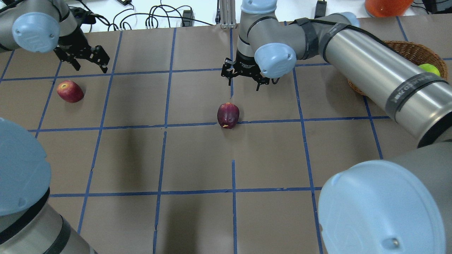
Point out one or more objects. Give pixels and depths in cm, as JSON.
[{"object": "aluminium frame post", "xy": [227, 7], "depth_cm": 97.6}]
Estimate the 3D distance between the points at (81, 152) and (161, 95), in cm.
34.4
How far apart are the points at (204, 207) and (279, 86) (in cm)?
51.4
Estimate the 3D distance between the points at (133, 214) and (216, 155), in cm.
32.0
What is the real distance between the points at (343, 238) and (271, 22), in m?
0.425
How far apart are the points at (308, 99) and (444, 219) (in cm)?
74.4
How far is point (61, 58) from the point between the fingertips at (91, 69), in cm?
8.7
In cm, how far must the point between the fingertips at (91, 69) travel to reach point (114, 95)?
15.9
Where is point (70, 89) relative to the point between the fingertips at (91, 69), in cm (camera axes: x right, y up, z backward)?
-13.1, -5.2, -9.5
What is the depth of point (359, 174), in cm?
23.4
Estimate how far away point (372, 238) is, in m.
0.204
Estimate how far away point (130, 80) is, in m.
0.987
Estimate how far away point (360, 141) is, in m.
0.831
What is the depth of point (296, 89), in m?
0.927
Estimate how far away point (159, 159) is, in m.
0.840
